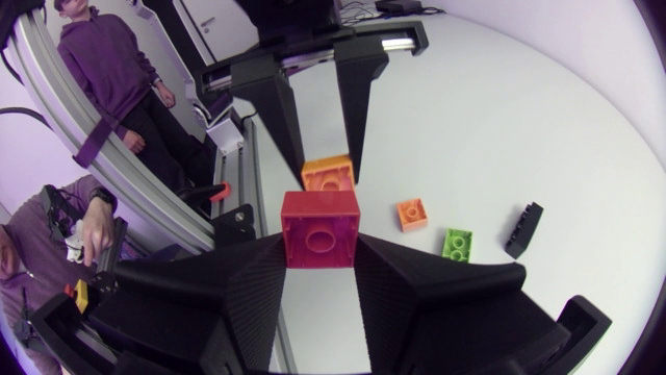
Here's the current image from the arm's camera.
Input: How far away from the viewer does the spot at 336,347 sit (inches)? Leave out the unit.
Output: 8.2
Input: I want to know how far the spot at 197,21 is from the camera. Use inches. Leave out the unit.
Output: 70.1
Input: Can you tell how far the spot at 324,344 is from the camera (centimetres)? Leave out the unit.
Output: 21.4
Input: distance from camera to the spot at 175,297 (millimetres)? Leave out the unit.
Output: 37
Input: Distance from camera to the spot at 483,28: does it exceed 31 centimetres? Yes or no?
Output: Yes.
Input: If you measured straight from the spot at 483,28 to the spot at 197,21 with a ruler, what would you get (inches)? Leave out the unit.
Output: 96.3
